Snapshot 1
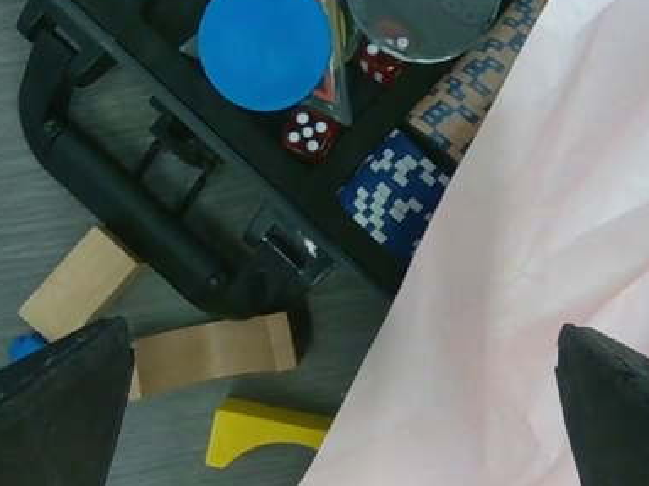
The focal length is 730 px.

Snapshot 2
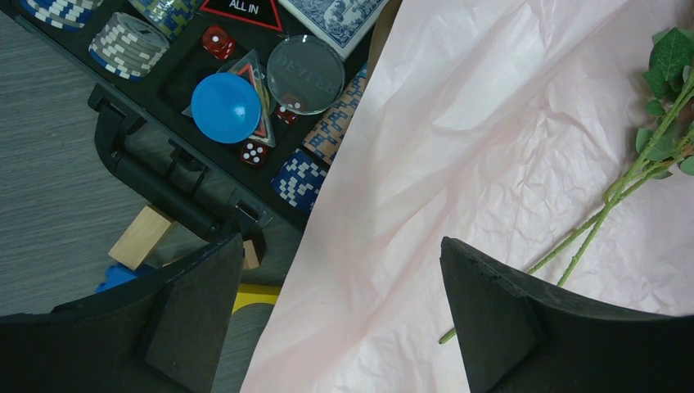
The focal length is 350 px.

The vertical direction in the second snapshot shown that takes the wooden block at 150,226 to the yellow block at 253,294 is down.
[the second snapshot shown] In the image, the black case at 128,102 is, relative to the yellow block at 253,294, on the left.
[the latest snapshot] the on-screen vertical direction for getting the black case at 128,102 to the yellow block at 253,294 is down
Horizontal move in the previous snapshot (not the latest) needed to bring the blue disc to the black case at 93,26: left.
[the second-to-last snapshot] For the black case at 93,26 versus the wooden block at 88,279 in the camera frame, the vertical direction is up.
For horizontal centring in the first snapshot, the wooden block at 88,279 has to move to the right.
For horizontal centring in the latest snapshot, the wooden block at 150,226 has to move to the right.
